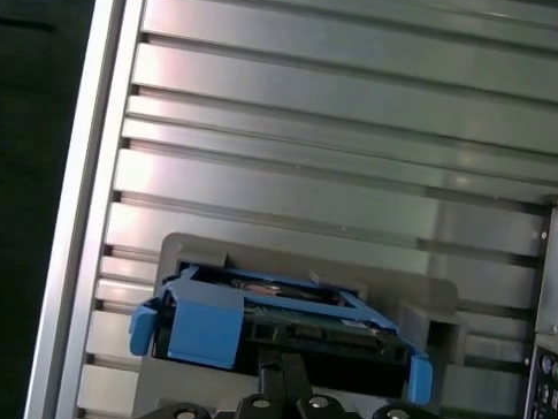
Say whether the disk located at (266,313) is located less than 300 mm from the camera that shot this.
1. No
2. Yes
2.
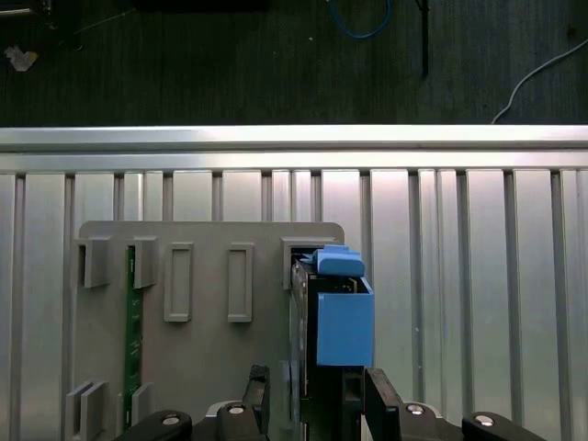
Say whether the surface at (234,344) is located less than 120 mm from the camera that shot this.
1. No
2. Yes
1.
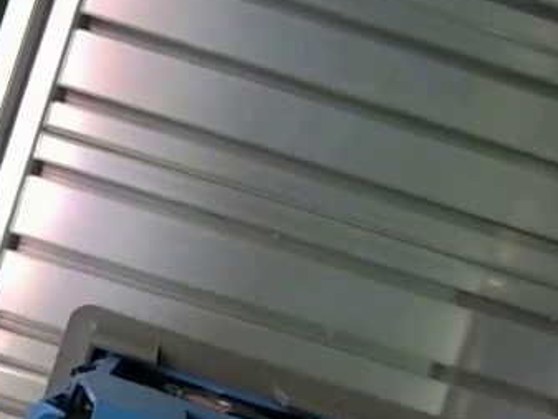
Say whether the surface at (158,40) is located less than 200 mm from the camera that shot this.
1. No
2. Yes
1.
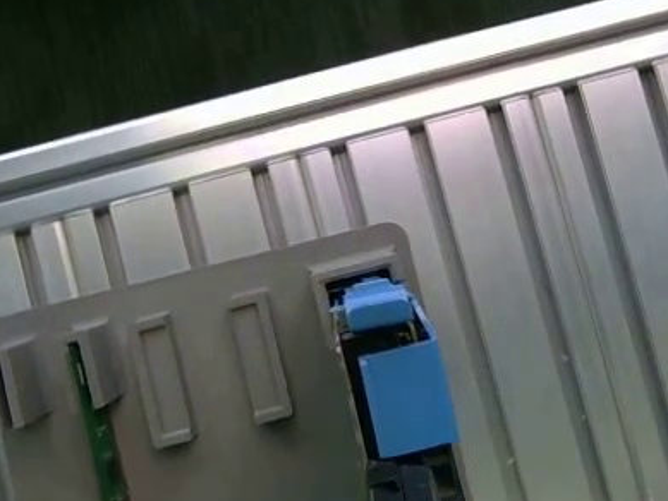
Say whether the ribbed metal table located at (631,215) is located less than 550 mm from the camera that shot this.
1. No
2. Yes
2.
